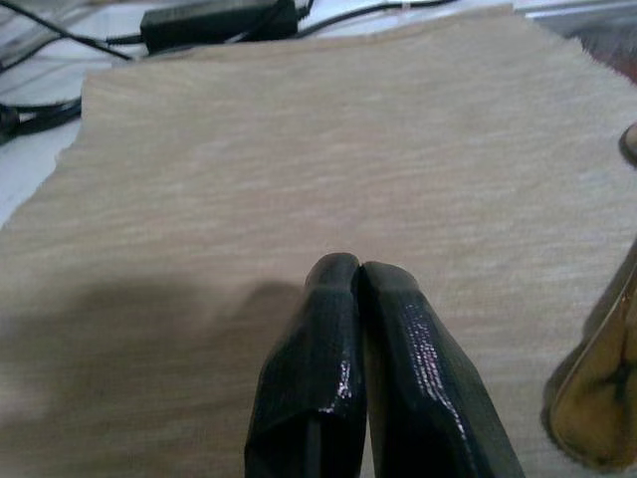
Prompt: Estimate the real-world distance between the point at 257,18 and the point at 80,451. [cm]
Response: My estimate is 35.5 cm.

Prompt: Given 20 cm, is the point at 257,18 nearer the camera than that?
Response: No.

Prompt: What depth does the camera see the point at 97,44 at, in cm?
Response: Roughly 36.6 cm.

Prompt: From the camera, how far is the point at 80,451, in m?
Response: Roughly 0.111 m.

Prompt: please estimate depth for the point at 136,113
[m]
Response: Maybe 0.272 m.

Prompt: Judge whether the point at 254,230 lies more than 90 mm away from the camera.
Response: Yes.

